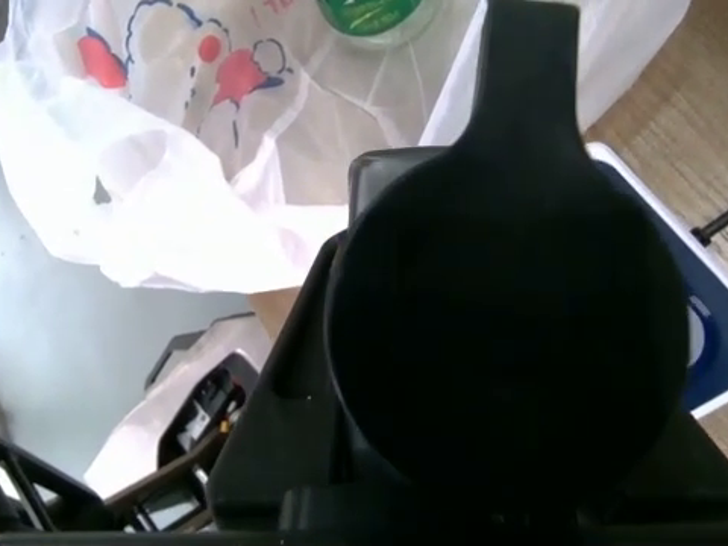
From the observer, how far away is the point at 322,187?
293 mm

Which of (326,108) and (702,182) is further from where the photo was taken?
(326,108)

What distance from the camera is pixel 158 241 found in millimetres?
212

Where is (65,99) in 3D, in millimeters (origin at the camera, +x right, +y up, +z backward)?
(-124, 73, -212)

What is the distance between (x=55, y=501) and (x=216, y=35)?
688 mm

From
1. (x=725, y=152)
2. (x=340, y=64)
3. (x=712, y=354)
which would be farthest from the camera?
(x=340, y=64)

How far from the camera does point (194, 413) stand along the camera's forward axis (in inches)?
42.78

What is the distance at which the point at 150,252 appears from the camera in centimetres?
21.4

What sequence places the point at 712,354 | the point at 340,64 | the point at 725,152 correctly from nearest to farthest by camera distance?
the point at 712,354 < the point at 725,152 < the point at 340,64

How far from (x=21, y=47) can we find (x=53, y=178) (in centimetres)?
6.1

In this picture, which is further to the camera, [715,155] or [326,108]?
[326,108]

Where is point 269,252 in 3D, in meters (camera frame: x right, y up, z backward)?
(-0.038, 0.008, -0.202)

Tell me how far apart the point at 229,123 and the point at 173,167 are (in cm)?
13.1

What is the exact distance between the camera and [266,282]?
0.21m

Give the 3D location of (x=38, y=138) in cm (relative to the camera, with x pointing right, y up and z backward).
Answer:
(-13.3, 5.5, -20.9)

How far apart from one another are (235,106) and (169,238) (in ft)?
0.47

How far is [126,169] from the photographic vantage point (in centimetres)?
20.5

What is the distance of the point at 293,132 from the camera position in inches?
11.88

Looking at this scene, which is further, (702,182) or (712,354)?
(702,182)

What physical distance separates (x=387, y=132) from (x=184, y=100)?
15.0 centimetres

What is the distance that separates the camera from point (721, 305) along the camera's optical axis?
0.14 m

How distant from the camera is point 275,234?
0.20 m

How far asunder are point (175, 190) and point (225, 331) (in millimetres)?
955
